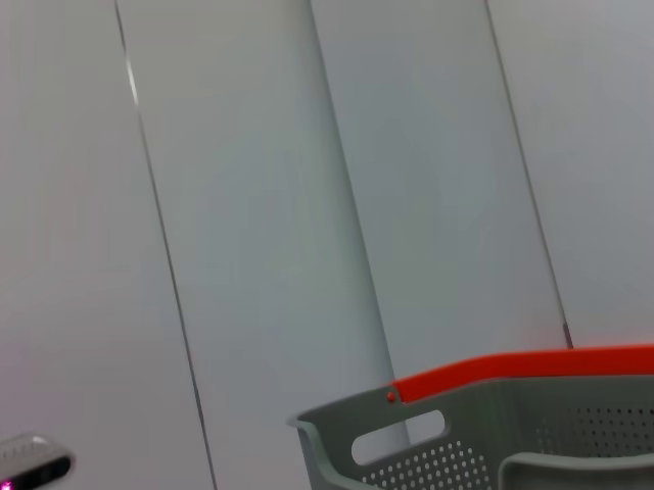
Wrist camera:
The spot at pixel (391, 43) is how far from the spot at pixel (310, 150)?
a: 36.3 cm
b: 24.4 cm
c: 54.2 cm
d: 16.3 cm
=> b
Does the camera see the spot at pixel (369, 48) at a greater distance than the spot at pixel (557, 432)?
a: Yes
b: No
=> a
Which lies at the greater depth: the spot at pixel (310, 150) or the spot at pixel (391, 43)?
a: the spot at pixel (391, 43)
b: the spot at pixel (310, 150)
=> b
